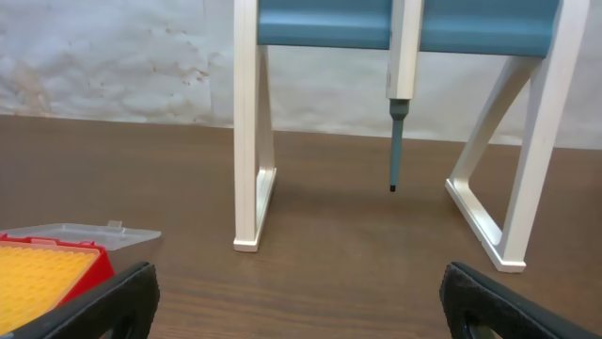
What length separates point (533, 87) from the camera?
0.280m

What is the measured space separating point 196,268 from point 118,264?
0.270 ft

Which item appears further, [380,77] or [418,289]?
[380,77]

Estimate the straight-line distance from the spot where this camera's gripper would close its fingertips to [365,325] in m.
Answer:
0.208

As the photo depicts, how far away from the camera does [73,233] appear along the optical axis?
1.169 ft

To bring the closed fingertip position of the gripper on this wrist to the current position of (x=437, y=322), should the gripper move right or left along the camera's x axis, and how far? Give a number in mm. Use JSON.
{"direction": "right", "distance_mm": 124}

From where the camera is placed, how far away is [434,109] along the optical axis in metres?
0.591

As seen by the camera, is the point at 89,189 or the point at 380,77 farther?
the point at 380,77

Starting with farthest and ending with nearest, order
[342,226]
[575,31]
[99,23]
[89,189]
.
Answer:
[99,23], [89,189], [342,226], [575,31]

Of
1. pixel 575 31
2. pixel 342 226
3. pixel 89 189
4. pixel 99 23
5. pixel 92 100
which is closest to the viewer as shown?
pixel 575 31

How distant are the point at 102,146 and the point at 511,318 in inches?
24.93

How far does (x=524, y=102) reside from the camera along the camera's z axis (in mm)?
573

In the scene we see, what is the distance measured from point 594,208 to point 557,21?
313 mm

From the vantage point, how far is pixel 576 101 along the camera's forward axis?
1.867ft

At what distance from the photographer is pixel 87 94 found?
63.5 cm

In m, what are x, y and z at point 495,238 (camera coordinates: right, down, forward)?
(0.220, 0.075, 0.343)

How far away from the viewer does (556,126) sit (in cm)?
27.4

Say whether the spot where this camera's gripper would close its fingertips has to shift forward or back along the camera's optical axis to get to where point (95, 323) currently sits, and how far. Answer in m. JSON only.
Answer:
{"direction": "back", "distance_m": 0.031}

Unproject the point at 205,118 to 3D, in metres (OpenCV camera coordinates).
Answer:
(-0.192, -0.110, 0.633)

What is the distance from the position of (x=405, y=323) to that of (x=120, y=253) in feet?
0.982

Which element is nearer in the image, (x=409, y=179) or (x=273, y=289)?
(x=273, y=289)

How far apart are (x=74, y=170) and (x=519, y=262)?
1.997 ft

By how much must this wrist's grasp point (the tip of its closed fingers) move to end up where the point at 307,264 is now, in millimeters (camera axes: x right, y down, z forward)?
(8, 68, 230)

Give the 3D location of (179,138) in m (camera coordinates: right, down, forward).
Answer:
(-0.229, -0.063, 0.588)

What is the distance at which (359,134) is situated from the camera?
62.3cm

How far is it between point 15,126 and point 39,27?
7.92 inches

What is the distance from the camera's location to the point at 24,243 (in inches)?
10.38
